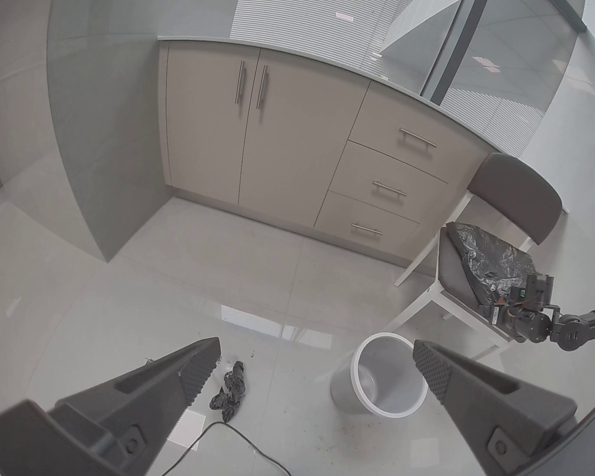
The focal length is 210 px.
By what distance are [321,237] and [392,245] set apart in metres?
0.367

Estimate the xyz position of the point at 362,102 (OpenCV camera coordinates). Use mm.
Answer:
(211, -451, 601)

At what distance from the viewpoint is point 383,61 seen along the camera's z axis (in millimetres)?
844

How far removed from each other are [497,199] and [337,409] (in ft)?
3.014

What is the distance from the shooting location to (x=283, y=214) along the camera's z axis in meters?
0.976

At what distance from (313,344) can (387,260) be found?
2.190ft

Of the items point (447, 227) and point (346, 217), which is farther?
point (346, 217)

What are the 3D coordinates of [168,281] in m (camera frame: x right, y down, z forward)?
(-0.508, 0.167, 0.742)

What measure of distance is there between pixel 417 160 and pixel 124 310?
120.2cm

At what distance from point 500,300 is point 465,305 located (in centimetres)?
10.1

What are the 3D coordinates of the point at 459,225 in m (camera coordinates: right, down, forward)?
(0.565, -0.045, 0.610)

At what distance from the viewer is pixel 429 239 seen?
91.0 cm

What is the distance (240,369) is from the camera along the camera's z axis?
0.550 metres

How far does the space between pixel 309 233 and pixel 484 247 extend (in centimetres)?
79.0

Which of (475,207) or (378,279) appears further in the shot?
(378,279)

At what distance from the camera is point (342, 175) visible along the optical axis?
794 millimetres

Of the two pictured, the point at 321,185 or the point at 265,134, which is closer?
the point at 265,134

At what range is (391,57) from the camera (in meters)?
0.818

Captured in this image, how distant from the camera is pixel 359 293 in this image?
931 mm

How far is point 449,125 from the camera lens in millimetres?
566

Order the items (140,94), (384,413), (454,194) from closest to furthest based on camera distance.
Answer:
1. (384,413)
2. (140,94)
3. (454,194)

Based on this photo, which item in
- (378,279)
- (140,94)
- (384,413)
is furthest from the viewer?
(378,279)

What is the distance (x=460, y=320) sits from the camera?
91.9 centimetres
